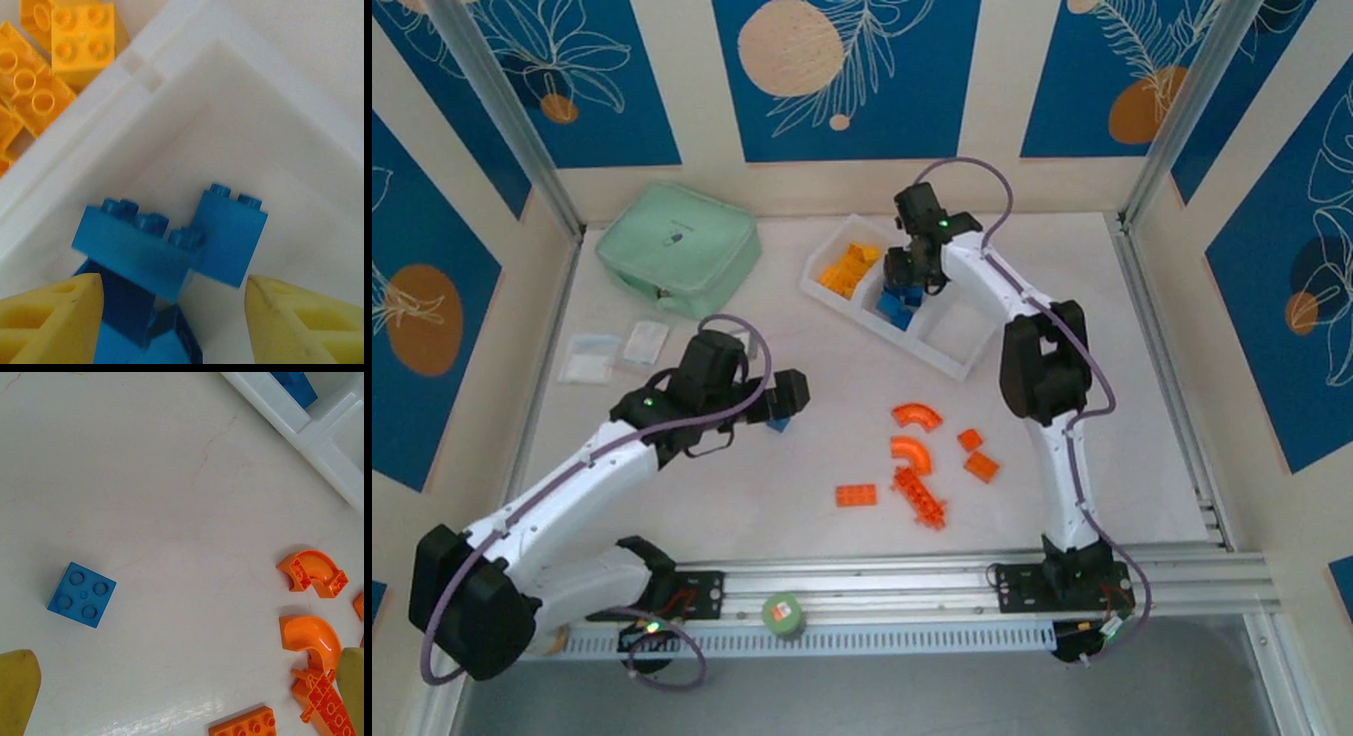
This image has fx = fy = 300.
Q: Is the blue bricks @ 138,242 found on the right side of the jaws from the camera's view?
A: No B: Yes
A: A
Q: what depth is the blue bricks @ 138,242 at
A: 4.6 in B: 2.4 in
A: A
